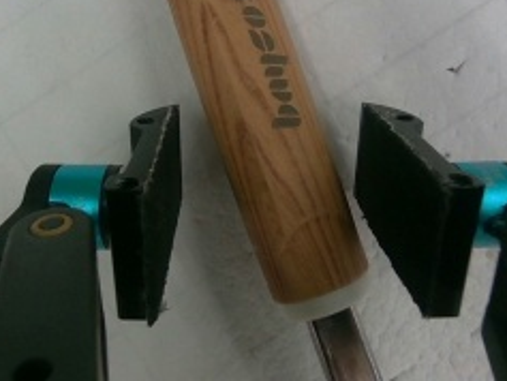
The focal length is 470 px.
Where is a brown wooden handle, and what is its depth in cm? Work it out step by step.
Pixel: (240, 50)
Edge pixels: (199, 92), (296, 59)
Span in pixels = √((296 − 199)² + (92 − 59)²) = 102 px
Real span ≈ 2.0 cm
Depth = focal length × real span ÷ span in pixels = 470 × 2.0 ÷ 102 = 9.2 cm
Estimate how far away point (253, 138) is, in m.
0.089
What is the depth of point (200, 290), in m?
0.106
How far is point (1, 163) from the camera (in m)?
0.111
